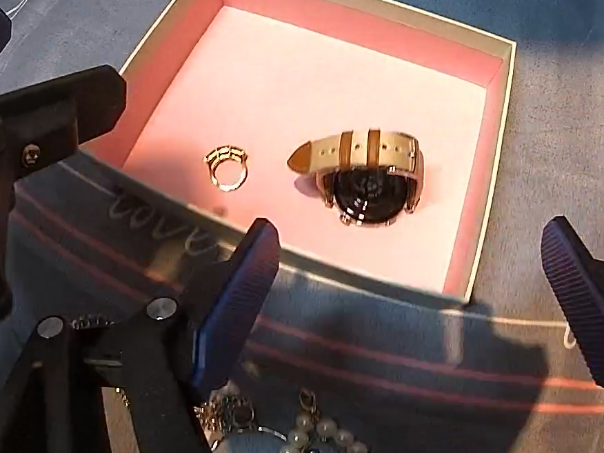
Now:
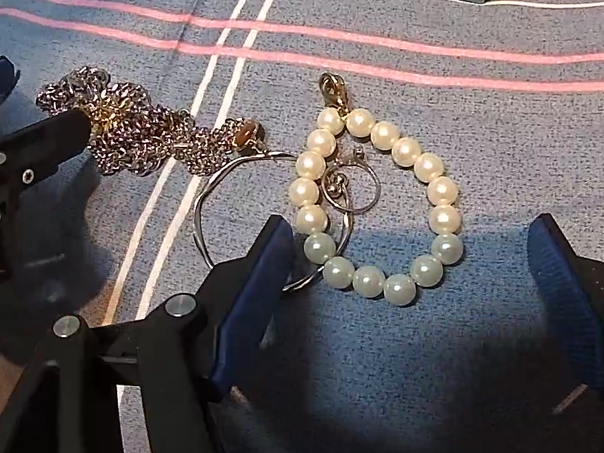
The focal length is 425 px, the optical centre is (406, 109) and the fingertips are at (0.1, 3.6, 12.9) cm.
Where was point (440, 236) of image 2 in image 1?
out of view
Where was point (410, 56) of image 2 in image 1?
[375, 365]
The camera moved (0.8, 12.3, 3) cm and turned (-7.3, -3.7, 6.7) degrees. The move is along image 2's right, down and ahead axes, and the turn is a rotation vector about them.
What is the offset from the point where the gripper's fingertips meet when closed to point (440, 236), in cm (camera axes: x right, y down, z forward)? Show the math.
In image 1: out of view, so can't triangulate
Depth by eye ≈ 13.0 cm
Right of the camera = (x - centre x) · depth / focal length = (440 - 406) · 13.0 / 425 = 1.0 cm
Down from the camera = (y - centre y) · depth / focal length = (236 - 109) · 13.0 / 425 = 3.9 cm
From the fingertips = (right, down, depth) - fingertips = (1.0, 3.9, 13.0) - (0.1, 3.6, 12.9) = (0.9, 0.3, 0.1) cm
Would the fingertips close on that exact spot? yes
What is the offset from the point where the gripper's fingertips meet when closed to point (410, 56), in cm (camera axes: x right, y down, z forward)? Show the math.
In image 1: (375, 365)
Lens distortion: too large to triangulate
Depth by eye ≈ 16.6 cm
Right of the camera = (x - centre x) · depth / focal length = (410 - 406) · 16.6 / 425 = 0.2 cm
Down from the camera = (y - centre y) · depth / focal length = (56 - 109) · 16.6 / 425 = -2.1 cm
From the fingertips = (right, down, depth) - fingertips = (0.2, -2.1, 16.6) - (0.1, 3.6, 12.9) = (0.1, -5.7, 3.7) cm
Would the fingertips close on that exact spot? no
